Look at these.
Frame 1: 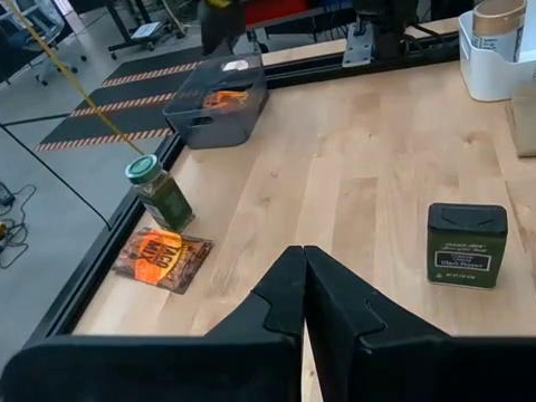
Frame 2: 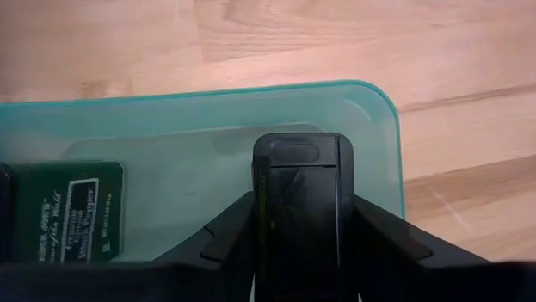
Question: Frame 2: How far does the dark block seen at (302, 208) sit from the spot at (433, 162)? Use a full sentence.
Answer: The real-world distance between the spot at (433, 162) and the dark block seen at (302, 208) is approximately 147 mm.

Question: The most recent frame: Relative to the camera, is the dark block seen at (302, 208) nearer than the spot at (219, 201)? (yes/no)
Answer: Yes

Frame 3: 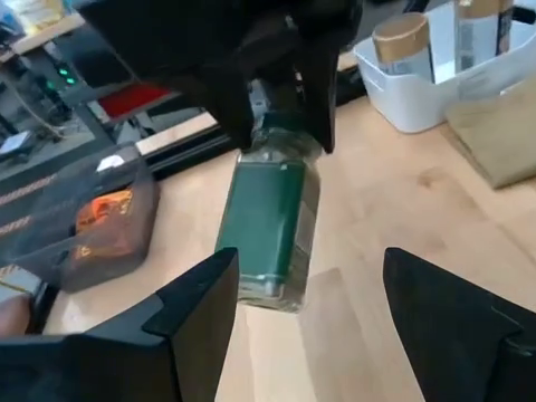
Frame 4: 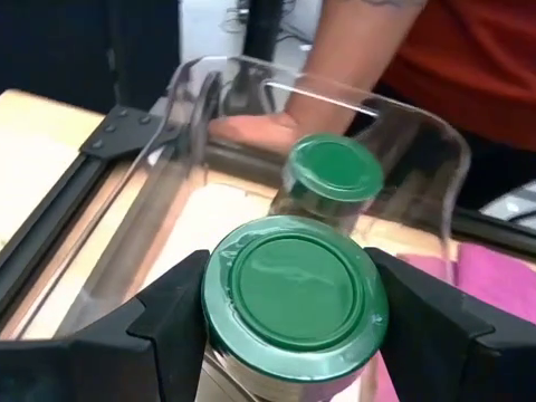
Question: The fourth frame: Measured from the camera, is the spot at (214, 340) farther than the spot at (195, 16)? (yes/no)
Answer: No

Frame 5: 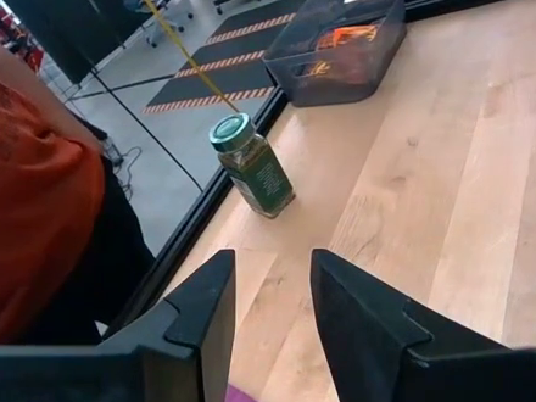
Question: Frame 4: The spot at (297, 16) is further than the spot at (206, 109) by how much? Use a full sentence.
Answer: With the spot at (206, 109) set to zero depth, the spot at (297, 16) sits at 2099 mm.

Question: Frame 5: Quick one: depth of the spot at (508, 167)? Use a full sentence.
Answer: From the lens, the spot at (508, 167) is about 347 mm away.

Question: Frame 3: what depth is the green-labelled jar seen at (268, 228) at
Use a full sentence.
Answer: The range from the camera to the green-labelled jar seen at (268, 228) is 182 mm.

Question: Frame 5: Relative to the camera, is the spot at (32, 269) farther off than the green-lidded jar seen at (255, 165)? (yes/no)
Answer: Yes

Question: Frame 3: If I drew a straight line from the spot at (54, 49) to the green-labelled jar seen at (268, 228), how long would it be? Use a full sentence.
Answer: The spot at (54, 49) and the green-labelled jar seen at (268, 228) sit about 2334 mm from each other.

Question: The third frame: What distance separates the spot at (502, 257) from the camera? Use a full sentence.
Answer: By my estimate, the spot at (502, 257) is 279 mm from the camera.

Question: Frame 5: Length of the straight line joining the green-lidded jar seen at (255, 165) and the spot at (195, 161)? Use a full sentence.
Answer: The distance separating the green-lidded jar seen at (255, 165) and the spot at (195, 161) is roughly 2050 mm.

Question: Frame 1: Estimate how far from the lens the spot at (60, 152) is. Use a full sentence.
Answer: The spot at (60, 152) sits 2971 mm from the camera.

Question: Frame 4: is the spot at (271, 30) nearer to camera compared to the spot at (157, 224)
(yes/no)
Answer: No

